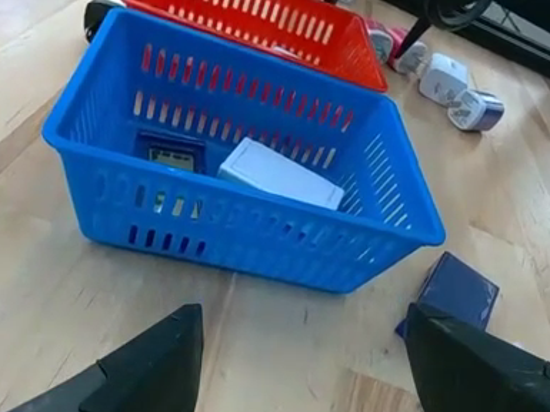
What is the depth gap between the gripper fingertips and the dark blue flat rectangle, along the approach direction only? 10.9 cm.
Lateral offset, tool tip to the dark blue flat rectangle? Right by 8.4 cm.
